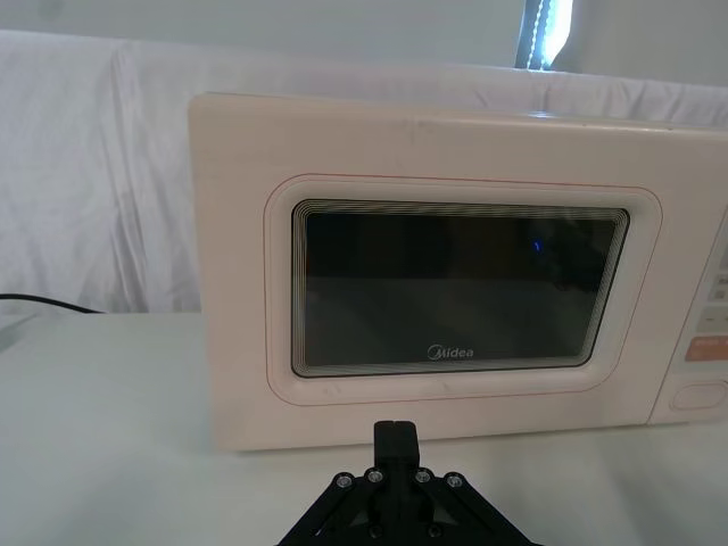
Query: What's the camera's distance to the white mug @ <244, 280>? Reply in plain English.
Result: I can't tell, because I don't see any white mug.
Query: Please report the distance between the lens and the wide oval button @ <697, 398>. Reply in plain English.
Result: The wide oval button @ <697, 398> is at a depth of 372 mm.
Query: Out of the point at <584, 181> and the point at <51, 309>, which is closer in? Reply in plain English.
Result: In the comparison between the point at <584, 181> and the point at <51, 309>, the closer to the camera is the point at <584, 181>.
